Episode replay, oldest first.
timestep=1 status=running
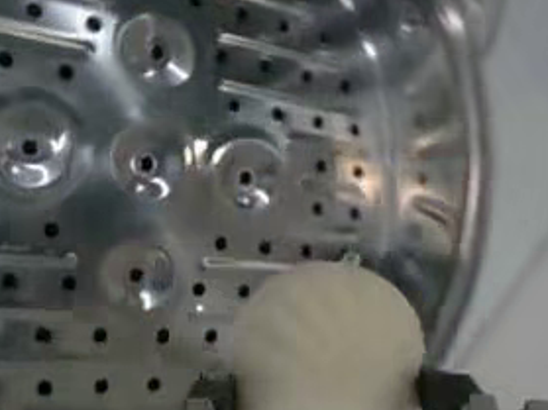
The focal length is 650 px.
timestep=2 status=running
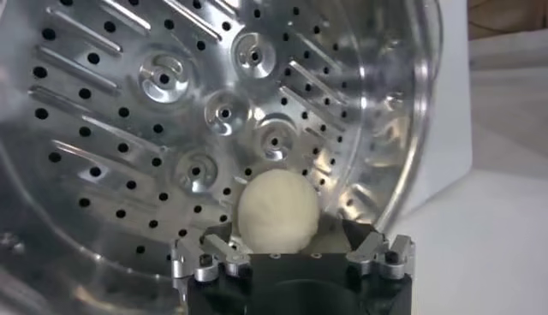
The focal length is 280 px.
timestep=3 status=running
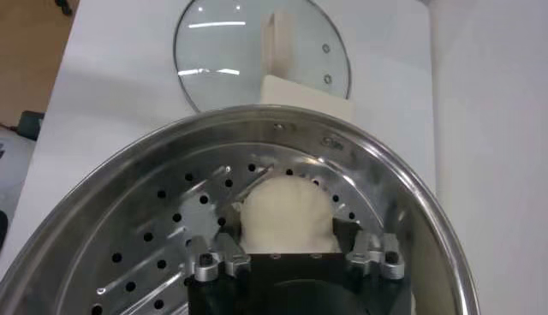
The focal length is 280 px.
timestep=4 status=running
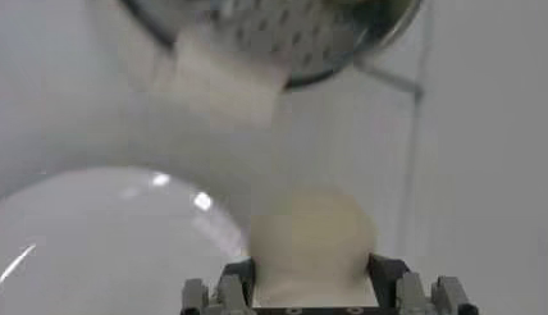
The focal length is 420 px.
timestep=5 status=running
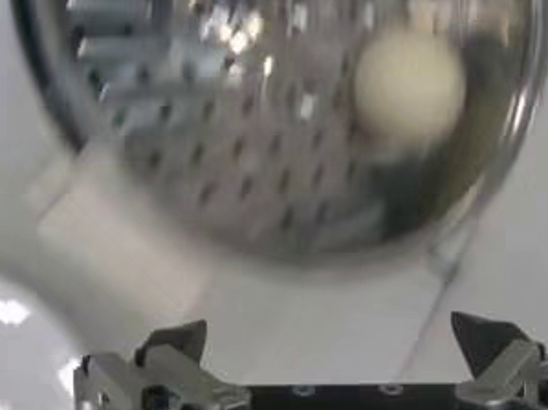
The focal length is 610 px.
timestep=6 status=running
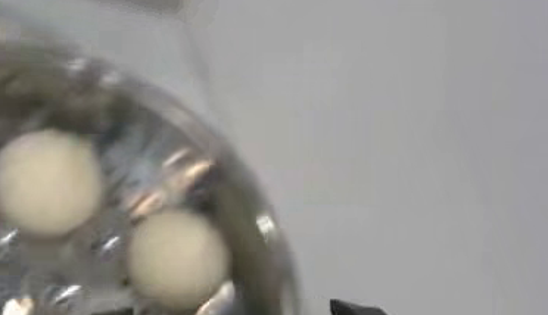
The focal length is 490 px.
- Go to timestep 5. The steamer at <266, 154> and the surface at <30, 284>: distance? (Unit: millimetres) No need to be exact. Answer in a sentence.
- distance from the steamer at <266, 154> to the surface at <30, 284> is roughly 207 millimeters
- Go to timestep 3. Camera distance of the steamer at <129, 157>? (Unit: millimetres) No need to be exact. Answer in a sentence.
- Measured from the camera, the steamer at <129, 157> is 161 millimeters away.
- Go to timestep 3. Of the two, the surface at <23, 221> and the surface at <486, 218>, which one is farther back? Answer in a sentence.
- Between the surface at <23, 221> and the surface at <486, 218>, the one lying at greater depth is the surface at <486, 218>.
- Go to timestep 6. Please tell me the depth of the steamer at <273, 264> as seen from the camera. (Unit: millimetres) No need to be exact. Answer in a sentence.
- The scene depth at the steamer at <273, 264> is 342 millimeters.
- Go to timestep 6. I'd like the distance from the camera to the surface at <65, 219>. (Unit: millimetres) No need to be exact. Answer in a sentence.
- Seen from the camera, the surface at <65, 219> lies at a depth of 314 millimeters.
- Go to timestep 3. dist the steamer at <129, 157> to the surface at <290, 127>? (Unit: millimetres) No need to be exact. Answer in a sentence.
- Measured in 3D, the distance from the steamer at <129, 157> to the surface at <290, 127> is 118 millimeters.
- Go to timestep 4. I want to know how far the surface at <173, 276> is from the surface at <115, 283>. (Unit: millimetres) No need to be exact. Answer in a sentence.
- From the surface at <173, 276> to the surface at <115, 283> it is 58 millimeters.
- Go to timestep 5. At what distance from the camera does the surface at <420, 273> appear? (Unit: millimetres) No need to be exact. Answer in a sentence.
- In camera coordinates, the surface at <420, 273> has a depth of 596 millimeters.
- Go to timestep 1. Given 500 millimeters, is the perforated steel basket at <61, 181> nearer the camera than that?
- yes
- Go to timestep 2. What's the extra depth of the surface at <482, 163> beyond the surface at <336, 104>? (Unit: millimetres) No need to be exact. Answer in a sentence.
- The distance from the camera to the surface at <482, 163> minus the distance to the surface at <336, 104> comes out to 391 millimeters.
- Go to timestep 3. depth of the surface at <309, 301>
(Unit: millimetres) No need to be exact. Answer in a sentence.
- The camera's distance to the surface at <309, 301> comes out to 124 millimeters.
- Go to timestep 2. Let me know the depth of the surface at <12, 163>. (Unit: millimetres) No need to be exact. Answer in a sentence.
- The camera sees the surface at <12, 163> at a depth of 175 millimeters.
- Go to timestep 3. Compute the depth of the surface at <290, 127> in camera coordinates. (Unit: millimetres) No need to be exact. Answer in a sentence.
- The distance between the lens and the surface at <290, 127> is 226 millimeters.
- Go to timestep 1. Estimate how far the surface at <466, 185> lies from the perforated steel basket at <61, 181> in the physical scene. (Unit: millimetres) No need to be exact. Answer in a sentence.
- The estimated distance from the surface at <466, 185> to the perforated steel basket at <61, 181> is 189 millimeters.
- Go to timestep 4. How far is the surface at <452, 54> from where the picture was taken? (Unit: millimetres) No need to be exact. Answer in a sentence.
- The image puts the surface at <452, 54> at a depth of 611 millimeters.
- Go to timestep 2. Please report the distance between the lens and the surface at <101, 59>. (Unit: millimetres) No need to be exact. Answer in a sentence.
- The surface at <101, 59> appears at a camera distance of 183 millimeters.
